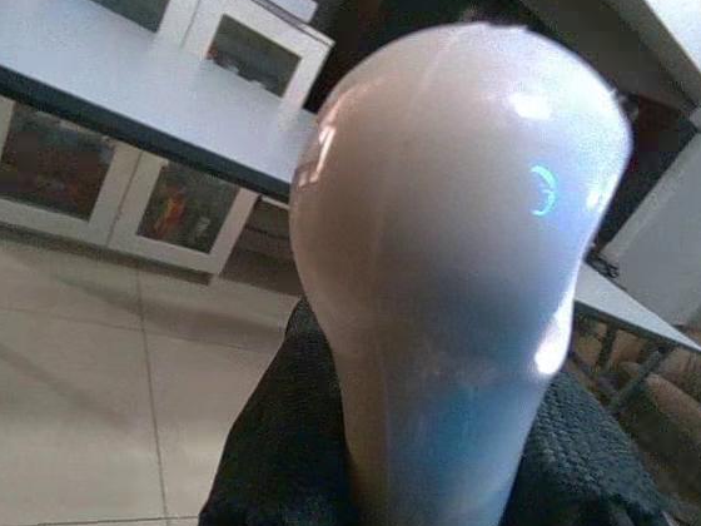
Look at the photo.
distance from camera to the point at (152, 145) (cm) = 48.9
the point at (117, 219) camera distance (cm) = 135.5
the point at (467, 276) range from camera (cm) = 5.1
spatial distance the point at (467, 276) to the point at (411, 521) (cm) = 2.9
3D distance between the point at (152, 145) and the point at (563, 309) (cm) = 49.5
depth of the point at (563, 309) (cm) = 5.7
the point at (460, 241) distance from lens (cm) = 5.0
